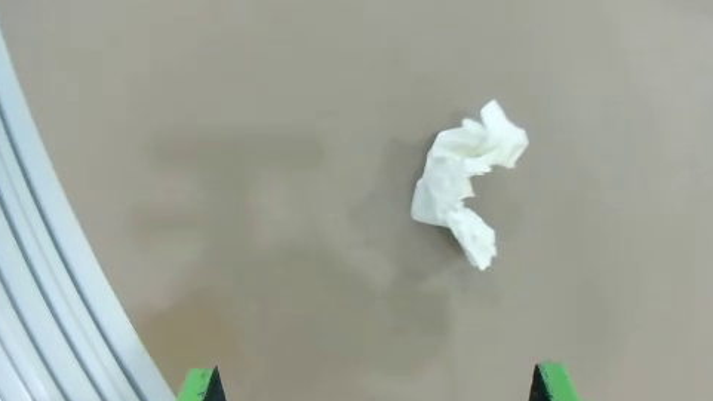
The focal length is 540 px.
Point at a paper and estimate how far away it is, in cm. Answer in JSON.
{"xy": [464, 153], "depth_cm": 24.9}
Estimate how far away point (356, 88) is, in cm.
25.9
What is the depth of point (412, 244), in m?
0.267
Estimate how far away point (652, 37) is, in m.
0.295
